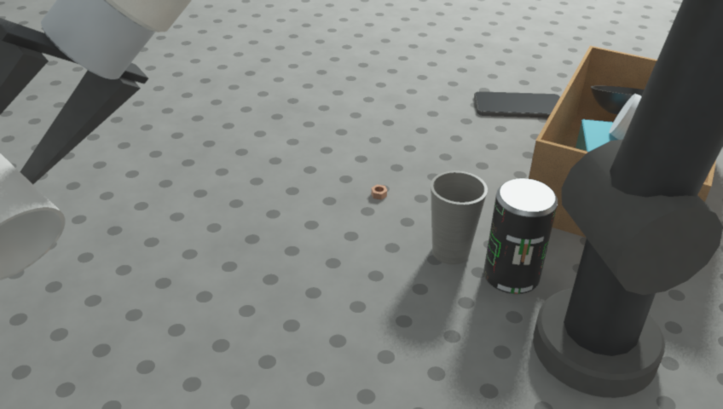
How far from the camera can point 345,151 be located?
1069mm

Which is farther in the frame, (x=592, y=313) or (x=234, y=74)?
(x=234, y=74)

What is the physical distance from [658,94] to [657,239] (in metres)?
0.120

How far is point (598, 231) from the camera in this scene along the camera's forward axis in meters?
0.637

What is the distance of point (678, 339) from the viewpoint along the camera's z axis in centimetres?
78.9

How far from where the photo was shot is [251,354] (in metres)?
0.760

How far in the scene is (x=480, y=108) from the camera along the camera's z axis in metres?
1.159

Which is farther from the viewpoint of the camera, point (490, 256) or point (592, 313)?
point (490, 256)

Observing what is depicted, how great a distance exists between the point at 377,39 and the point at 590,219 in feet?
2.671

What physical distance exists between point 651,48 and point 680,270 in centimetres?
84.9

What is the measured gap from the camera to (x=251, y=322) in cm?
79.6

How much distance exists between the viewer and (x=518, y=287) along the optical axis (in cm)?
82.6

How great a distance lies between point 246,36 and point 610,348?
92.6 centimetres

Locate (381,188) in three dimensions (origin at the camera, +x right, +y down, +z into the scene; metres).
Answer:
(0.027, -0.021, 0.985)

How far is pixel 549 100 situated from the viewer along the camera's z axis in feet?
3.891

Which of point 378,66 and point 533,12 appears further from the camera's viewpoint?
point 533,12

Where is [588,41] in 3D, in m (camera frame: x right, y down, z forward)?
(0.433, -0.311, 1.387)
